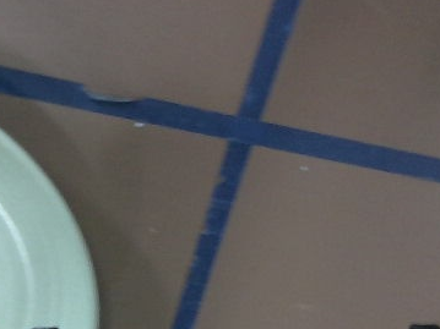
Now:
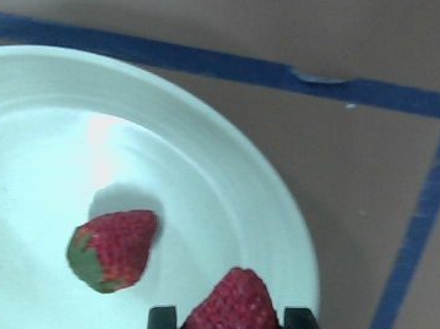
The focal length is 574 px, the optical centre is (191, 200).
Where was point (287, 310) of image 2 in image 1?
moved
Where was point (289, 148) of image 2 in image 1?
[76, 167]
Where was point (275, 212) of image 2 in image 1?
[57, 229]
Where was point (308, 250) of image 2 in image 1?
[90, 266]
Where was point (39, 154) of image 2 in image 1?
out of view
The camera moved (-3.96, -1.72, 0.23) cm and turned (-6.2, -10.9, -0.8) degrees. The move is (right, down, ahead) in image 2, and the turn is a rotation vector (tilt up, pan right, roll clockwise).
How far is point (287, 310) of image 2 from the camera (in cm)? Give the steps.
Match in image 1: it moved, so can't triangulate
Estimated depth ≈ 15.1 cm
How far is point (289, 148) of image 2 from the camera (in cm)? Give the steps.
Match in image 1: (76, 167)
Lens distortion: small
With the camera's turn undone = (76, 167) rotated by (6.2, 10.9, 0.8) degrees = (187, 104)
Shift in x = 187 - 289 = -102 px
Pixels from centre = 187 - 191 = -4 px
Depth = (focal length * move right - pixels from centre * move ahead) / shift = (574 * (-3.96) - (-4) * 0.23) / (-102) = (-2273.04 - (-0.92)) / (-102) = -2272.12 / (-102) = 22.3 cm
